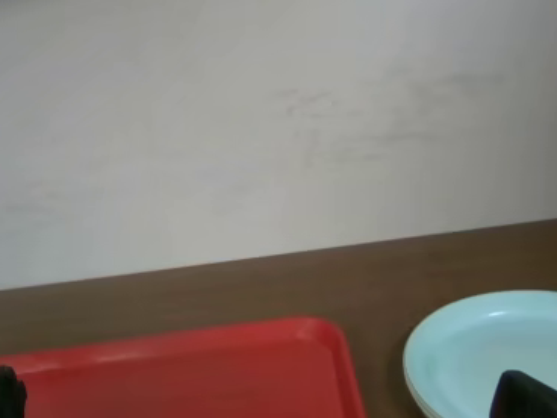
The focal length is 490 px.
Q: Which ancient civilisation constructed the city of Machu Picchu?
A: The Inca civilisation
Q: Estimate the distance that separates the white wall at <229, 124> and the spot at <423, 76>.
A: 23 cm
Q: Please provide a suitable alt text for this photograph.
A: A tray and a pale plate rest on a brown surface in front of a plain wall.
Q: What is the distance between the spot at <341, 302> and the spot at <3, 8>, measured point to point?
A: 51 cm
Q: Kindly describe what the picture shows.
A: The picture shows part of a red tray and part of a light blue plate on a brown surface, with a scuffed whitish wall behind them and dark gripper tips at the lower edges.
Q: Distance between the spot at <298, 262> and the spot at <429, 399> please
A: 30 cm
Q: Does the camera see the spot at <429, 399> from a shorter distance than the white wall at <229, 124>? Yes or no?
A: yes
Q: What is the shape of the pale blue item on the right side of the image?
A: It appears to be round, although part of it lies outside the frame.
